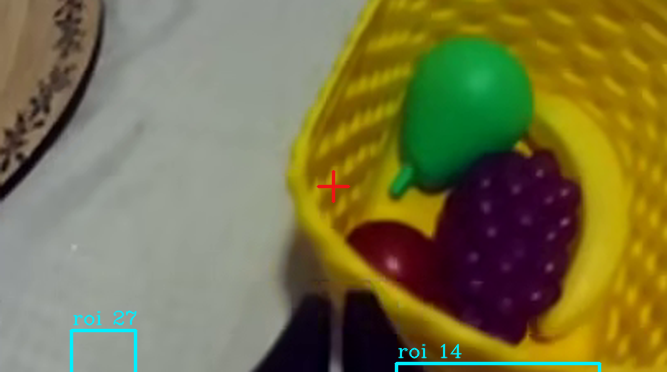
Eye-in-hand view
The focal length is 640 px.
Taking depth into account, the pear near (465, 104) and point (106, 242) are 0.182 m apart.
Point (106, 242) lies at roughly 0.295 m from the camera.
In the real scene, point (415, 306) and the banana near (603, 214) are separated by 0.163 m, point to point.
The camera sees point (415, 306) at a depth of 0.181 m.
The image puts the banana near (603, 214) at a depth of 0.299 m.
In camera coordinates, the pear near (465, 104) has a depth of 0.287 m.
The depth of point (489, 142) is 0.292 m.
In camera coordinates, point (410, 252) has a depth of 0.269 m.
